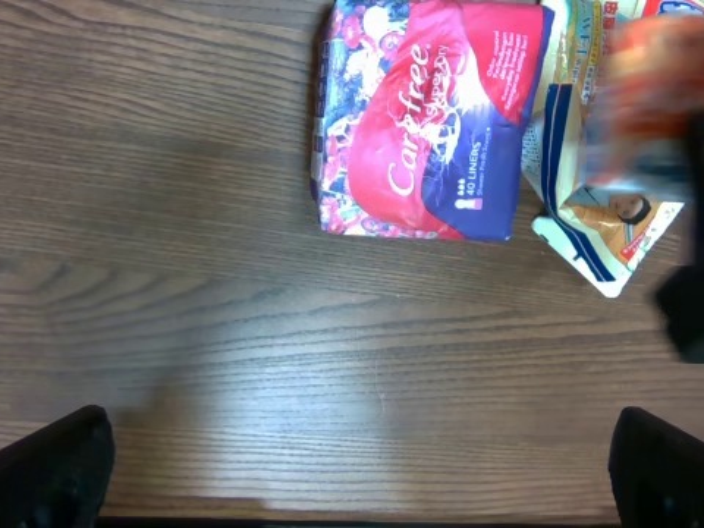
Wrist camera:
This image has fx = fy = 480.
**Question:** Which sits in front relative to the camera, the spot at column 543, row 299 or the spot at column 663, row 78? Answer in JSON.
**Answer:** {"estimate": "spot at column 663, row 78"}

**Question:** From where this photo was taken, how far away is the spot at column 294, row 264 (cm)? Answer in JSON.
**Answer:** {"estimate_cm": 32.9}

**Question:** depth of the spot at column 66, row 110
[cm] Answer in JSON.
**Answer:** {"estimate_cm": 28.4}

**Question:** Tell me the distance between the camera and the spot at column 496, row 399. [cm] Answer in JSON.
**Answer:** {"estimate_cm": 38.2}

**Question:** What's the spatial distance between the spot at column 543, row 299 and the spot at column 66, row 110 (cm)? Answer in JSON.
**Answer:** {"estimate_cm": 34.7}

